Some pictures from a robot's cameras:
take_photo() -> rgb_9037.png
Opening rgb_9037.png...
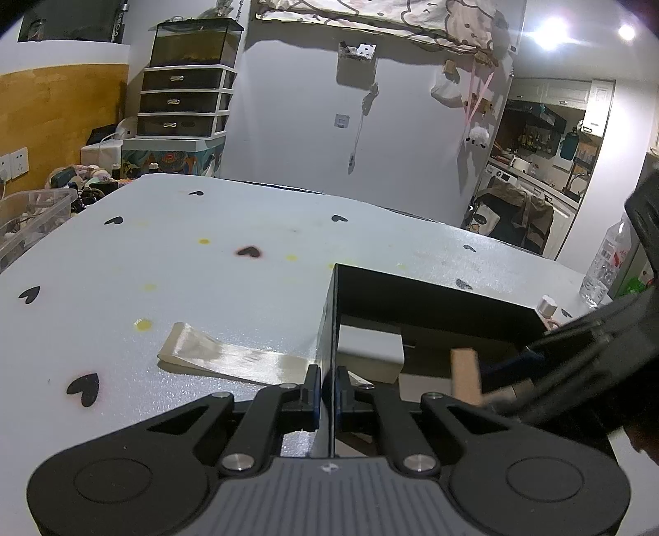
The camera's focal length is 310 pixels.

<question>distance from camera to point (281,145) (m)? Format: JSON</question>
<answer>{"value_m": 1.153}</answer>
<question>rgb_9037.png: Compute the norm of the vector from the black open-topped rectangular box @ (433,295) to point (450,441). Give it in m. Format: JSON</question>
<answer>{"value_m": 0.186}</answer>
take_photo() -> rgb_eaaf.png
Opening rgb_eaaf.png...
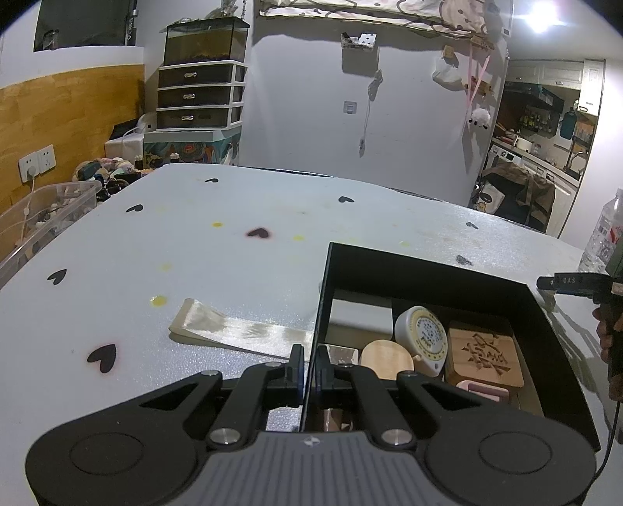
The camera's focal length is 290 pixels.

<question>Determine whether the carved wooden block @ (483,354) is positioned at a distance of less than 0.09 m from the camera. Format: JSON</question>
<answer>{"value": false}</answer>
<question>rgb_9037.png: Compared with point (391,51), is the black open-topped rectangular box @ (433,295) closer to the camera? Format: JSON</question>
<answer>{"value": true}</answer>
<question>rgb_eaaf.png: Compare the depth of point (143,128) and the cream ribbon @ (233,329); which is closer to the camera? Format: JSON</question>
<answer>{"value": "cream ribbon @ (233,329)"}</answer>
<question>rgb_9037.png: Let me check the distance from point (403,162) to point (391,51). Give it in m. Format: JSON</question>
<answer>{"value_m": 0.493}</answer>
